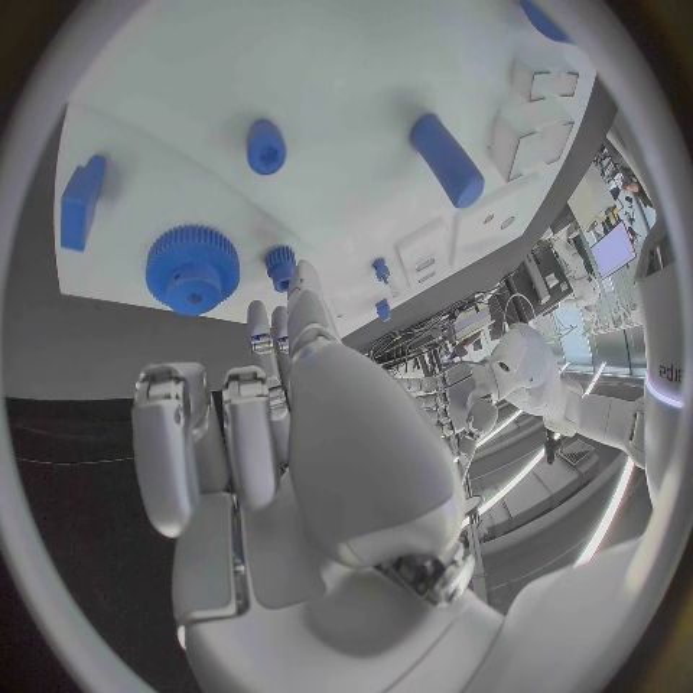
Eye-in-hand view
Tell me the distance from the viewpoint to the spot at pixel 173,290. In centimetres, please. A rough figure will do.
9

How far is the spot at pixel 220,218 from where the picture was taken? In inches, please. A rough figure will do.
3

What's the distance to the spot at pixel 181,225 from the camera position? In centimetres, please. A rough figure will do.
8

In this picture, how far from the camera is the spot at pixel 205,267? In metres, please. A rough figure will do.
0.10

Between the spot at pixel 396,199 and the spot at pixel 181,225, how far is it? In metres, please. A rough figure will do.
0.14

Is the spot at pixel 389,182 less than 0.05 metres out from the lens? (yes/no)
no

